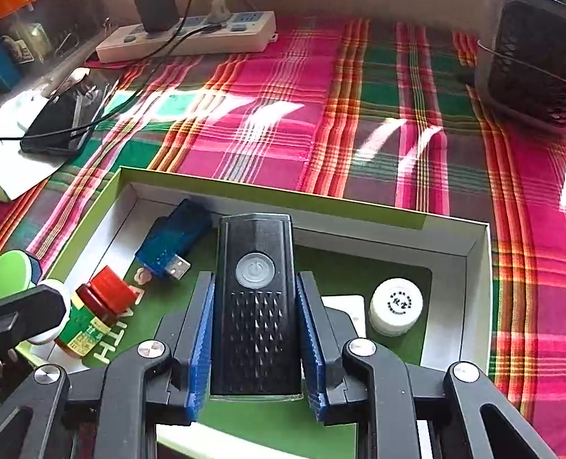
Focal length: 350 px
- Is the box at (474,268) out past 5 inches from the camera? (Y/N)
- Y
- Is the red-capped bottle at (93,316) out past 3 inches from the camera? (Y/N)
- Y
- Is the blue USB adapter at (172,237) out past 4 inches from the camera? (Y/N)
- Y
- Is the power strip at (192,35) out past 7 inches from the camera? (Y/N)
- Y
